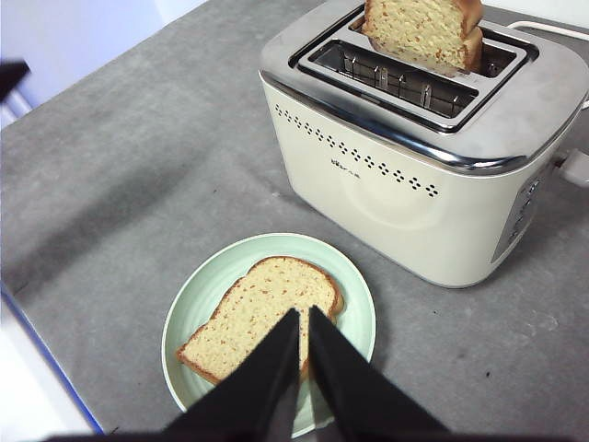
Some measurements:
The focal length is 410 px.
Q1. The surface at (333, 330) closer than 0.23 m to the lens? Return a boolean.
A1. true

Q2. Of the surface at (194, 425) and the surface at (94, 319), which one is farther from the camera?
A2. the surface at (94, 319)

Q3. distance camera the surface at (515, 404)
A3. 0.337 m

